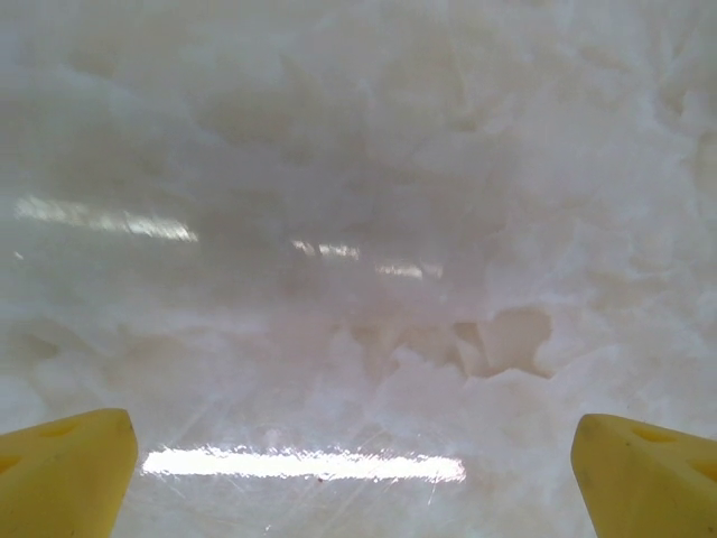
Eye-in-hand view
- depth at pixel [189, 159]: 12.5 centimeters.
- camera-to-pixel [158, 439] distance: 13.3 centimeters.
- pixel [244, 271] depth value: 13.3 centimeters.
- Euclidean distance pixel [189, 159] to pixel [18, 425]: 9.0 centimeters.
